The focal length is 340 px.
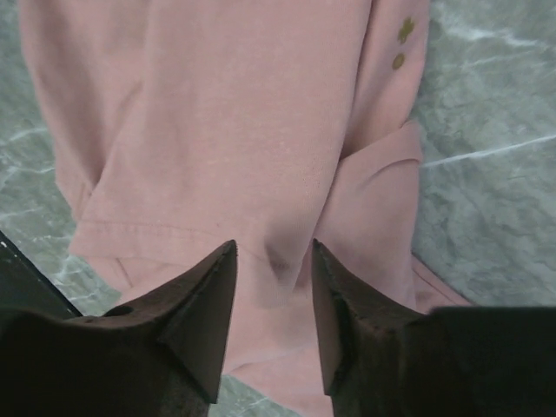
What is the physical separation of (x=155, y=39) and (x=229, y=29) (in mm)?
43

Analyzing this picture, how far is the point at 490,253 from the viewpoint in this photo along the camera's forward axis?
0.653ft

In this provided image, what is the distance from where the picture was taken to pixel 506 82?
0.165 m

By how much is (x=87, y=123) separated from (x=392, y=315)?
22.2 cm

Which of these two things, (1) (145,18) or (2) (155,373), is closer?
(2) (155,373)

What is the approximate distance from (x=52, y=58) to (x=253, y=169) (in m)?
0.145

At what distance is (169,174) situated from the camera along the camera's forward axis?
210 mm

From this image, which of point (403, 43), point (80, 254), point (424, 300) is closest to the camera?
point (403, 43)

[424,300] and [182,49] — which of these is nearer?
[182,49]

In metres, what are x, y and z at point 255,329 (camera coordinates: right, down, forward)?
(-0.018, 0.076, 0.212)

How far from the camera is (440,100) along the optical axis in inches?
6.88

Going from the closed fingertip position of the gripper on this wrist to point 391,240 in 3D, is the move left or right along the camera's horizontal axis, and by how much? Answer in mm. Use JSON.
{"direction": "right", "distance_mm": 59}

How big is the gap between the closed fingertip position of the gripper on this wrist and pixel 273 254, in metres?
0.031

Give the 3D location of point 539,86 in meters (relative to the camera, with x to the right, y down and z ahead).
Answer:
(0.123, -0.058, 0.163)

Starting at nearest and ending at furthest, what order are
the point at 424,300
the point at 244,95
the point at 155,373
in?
the point at 155,373 < the point at 244,95 < the point at 424,300

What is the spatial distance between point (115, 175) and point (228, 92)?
0.332 feet

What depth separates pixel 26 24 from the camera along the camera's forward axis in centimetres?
20.0

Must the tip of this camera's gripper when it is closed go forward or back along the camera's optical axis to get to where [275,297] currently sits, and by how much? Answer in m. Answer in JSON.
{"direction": "forward", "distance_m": 0.040}

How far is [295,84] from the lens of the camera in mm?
153

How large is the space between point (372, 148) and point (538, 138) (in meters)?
0.091

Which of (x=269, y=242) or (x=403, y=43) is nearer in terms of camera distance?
(x=403, y=43)

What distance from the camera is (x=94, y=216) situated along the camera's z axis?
0.235 meters

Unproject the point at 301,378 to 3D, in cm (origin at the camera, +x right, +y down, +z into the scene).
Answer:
(1.2, 12.7, 25.2)

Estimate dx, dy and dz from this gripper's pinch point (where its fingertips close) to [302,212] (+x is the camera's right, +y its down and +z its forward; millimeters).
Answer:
(14, -16, 16)

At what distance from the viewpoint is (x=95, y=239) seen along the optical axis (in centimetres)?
24.0

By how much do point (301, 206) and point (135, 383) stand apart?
11.6 cm

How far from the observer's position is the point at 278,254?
178 mm
